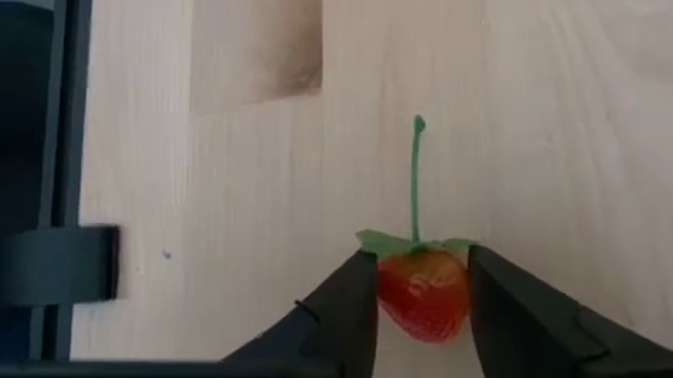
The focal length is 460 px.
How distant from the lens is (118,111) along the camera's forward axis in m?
0.165

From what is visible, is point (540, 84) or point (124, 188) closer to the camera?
point (540, 84)

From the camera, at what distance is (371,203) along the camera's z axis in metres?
0.127

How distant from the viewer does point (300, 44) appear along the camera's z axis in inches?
5.54

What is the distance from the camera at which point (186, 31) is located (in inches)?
6.21

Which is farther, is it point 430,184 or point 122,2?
point 122,2

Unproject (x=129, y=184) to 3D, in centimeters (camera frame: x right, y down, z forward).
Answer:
(-6.9, -0.2, 16.0)

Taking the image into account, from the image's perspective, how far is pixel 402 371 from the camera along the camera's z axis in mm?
120

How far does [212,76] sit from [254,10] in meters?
0.025

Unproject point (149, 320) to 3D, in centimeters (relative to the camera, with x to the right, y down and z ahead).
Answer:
(-5.9, 4.2, 15.1)

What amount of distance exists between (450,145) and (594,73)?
40 millimetres

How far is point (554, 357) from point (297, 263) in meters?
0.084

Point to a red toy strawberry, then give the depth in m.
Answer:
[422,301], 0.105 m

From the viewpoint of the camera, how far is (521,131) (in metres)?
0.114

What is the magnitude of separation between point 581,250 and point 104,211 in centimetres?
14.9

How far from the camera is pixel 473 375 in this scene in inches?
4.44

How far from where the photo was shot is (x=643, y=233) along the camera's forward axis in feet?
0.333

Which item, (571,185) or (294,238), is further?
(294,238)
